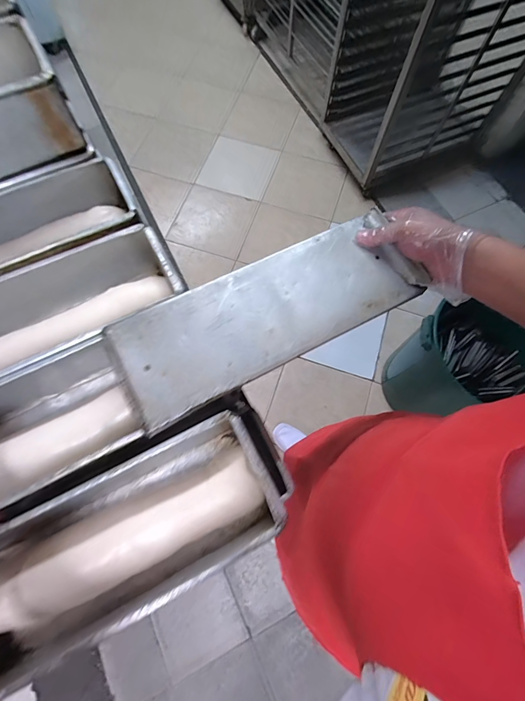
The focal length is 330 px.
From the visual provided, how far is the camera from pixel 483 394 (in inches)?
43.41

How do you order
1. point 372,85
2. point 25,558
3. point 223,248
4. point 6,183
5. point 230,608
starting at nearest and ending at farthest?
point 25,558 < point 6,183 < point 230,608 < point 223,248 < point 372,85

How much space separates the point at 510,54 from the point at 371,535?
222.5cm

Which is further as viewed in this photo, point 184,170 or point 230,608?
point 184,170

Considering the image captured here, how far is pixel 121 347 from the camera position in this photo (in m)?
0.374

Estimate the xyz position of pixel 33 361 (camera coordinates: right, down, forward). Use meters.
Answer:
(-0.266, 0.013, 0.383)

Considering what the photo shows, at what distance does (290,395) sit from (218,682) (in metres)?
1.064

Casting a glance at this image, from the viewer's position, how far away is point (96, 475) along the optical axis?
1.111ft

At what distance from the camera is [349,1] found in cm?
154.6

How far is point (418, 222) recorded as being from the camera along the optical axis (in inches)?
15.16

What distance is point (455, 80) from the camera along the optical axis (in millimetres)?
1575

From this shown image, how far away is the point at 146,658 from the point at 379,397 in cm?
133.1

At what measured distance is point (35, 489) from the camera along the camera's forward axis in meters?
0.330

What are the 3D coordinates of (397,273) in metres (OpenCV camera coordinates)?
(0.172, -0.097, 0.420)

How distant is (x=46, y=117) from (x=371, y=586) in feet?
2.063

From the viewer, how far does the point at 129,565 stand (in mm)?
365

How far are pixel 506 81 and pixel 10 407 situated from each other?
2480 mm

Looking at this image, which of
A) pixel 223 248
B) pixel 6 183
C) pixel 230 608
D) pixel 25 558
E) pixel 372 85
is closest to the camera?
pixel 25 558

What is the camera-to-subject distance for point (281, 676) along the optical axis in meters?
1.188

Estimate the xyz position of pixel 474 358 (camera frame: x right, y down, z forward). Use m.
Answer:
(0.739, 0.028, 1.149)

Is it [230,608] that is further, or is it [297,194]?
[297,194]

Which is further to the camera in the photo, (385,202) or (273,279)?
(385,202)

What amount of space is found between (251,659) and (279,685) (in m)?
0.128
